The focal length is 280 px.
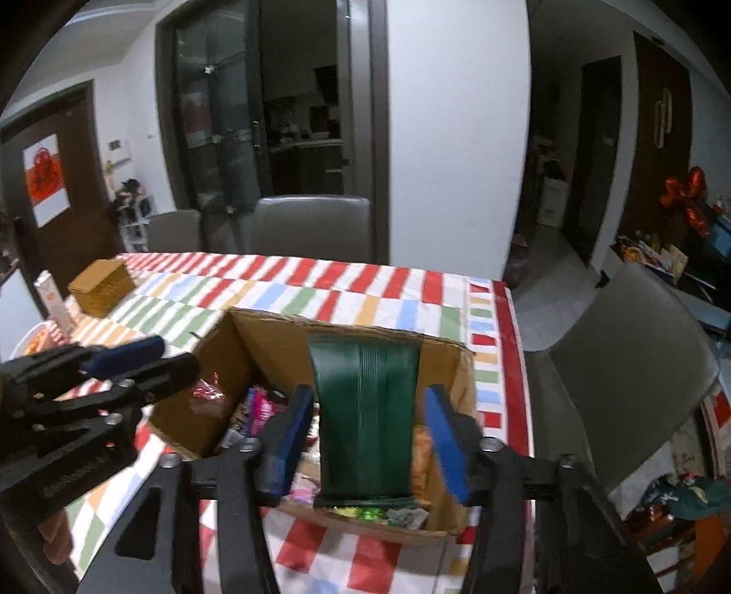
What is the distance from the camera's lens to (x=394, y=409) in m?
0.11

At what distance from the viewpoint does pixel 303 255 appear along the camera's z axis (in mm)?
737

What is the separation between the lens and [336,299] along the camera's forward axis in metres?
0.52

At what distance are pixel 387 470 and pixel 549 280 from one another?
228.4 centimetres

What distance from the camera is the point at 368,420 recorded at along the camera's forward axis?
0.11m

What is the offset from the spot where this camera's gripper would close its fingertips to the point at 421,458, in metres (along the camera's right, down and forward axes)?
(0.055, 0.119, 0.143)

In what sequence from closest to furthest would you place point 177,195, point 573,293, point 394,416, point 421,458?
point 394,416 < point 421,458 < point 177,195 < point 573,293

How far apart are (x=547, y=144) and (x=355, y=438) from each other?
391.1 cm

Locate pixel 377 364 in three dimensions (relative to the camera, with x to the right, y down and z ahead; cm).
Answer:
(0.3, 2.1, 11.9)

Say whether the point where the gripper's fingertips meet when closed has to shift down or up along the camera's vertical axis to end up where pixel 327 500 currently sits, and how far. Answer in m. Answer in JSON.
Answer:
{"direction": "down", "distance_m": 0.041}

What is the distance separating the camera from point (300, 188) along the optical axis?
10.981ft

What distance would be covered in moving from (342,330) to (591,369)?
623 millimetres

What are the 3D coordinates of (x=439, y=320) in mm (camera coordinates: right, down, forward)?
(116, 10, 463)

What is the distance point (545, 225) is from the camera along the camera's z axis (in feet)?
9.16

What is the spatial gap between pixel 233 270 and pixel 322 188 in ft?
10.09

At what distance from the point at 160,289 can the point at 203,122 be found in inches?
56.88

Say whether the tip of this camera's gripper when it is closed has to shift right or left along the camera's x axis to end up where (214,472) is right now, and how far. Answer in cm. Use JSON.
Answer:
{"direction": "left", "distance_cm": 4.7}

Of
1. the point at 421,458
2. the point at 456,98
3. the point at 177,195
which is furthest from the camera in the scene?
the point at 177,195

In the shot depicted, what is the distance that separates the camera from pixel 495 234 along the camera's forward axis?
121.2cm

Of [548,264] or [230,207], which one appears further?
[548,264]

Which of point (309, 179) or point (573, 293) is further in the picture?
point (309, 179)

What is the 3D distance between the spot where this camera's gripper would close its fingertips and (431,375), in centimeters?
12.8

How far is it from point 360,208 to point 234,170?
130.1 cm

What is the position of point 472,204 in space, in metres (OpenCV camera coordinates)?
(0.466, -0.502, 1.155)

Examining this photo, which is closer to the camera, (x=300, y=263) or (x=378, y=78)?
(x=300, y=263)

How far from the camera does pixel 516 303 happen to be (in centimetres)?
166.4

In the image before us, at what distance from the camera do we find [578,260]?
2.16 meters
